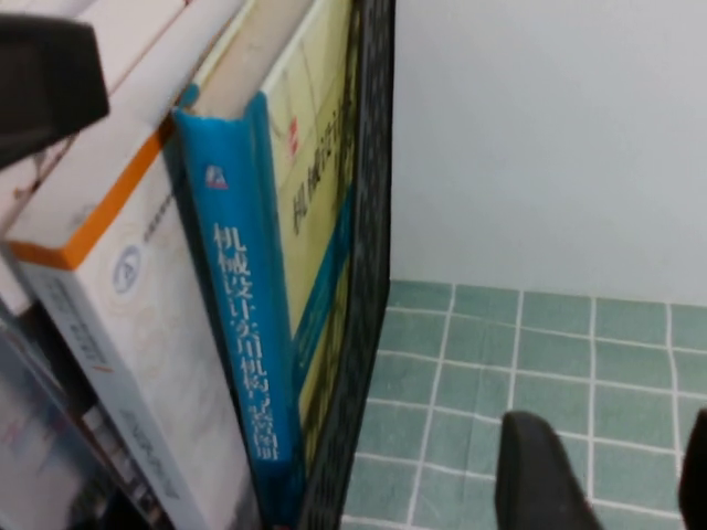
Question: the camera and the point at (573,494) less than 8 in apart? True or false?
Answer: true

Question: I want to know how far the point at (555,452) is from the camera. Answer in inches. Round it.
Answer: Its depth is about 4 in.

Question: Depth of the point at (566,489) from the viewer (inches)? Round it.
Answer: I'd say 3 in.

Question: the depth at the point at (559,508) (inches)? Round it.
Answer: Depth: 3 in.

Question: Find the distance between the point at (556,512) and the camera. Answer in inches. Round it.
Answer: 3 in.

